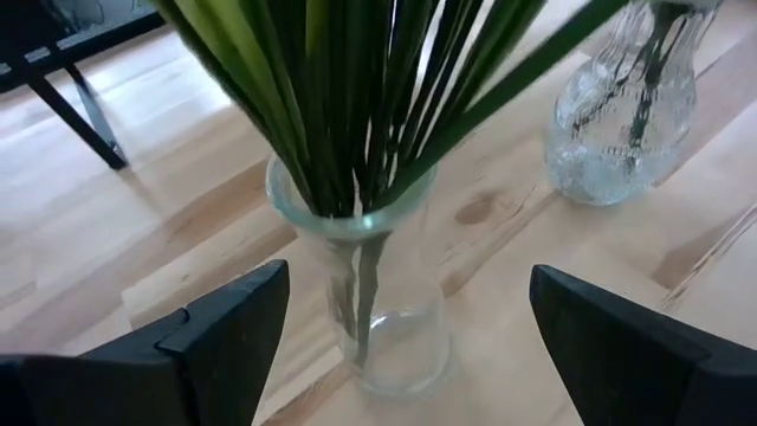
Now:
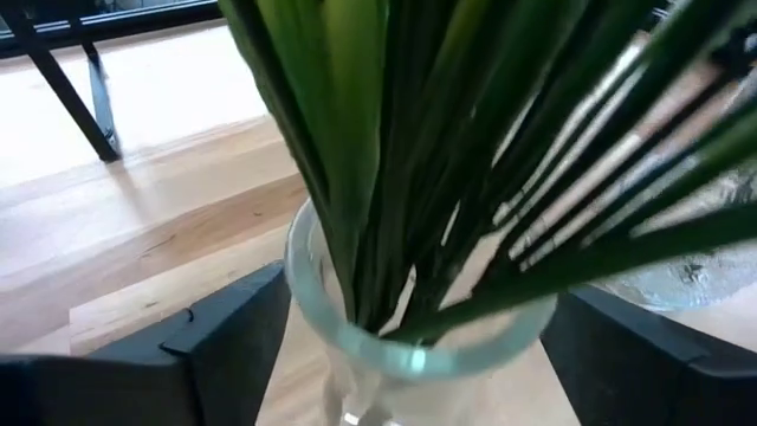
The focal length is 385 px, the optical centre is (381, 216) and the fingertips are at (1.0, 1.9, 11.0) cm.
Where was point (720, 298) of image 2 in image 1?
[655, 180]
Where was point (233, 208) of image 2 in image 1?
[234, 188]
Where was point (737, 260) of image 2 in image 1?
[658, 146]
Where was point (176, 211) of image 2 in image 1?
[186, 200]
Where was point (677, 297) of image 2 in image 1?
[621, 189]
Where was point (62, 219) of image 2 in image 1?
[93, 223]
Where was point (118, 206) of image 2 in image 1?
[135, 205]
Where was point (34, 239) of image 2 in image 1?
[76, 243]
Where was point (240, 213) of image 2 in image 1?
[241, 191]
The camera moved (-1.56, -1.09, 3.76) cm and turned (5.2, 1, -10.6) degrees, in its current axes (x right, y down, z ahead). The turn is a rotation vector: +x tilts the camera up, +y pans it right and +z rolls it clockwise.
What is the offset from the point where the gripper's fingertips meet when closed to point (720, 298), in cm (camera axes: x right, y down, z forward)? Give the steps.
Same point in image 1: (655, 180)
Lens distortion: small
Corrected for the turn = (655, 180) rotated by (-5.2, -1, 10.6) degrees = (644, 265)
Disparity in x = 644 − 720 = -76 px
Pixels from centre = 644 − 381 = 263 px
Depth = (focal length × move right − pixels from centre × move ahead) ÷ disparity = (385 × (-1.56) − 263 × 3.76) ÷ (-76) = (-600.6 − 988.88) ÷ (-76) = -1589.48 ÷ (-76) = 20.9 cm
Right of the camera ≈ 18.7 cm
Down from the camera ≈ 4.6 cm
Offset = (right, down, depth) − fingertips = (18.7, 4.6, 20.9) − (1.0, 1.9, 11.0) = (17.7, 2.7, 9.9) cm
Between the fingers? no
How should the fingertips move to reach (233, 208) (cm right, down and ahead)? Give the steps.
Same point in image 1: (234, 188)
Lens distortion: small, but the parallax is too slight for a reliable depth
Depth by eye ≈ 26.4 cm
Right of the camera = (x − centre x) × depth ÷ focal length = (233 − 381) × 26.4 ÷ 385 = -10.1 cm
Down from the camera = (y − centre y) × depth ÷ focal length = (208 − 216) × 26.4 ÷ 385 = -0.5 cm
Offset = (right, down, depth) − fingertips = (-10.1, -0.5, 26.4) − (1.0, 1.9, 11.0) = (-11.1, -2.4, 15.4) cm
Between the fingers? no
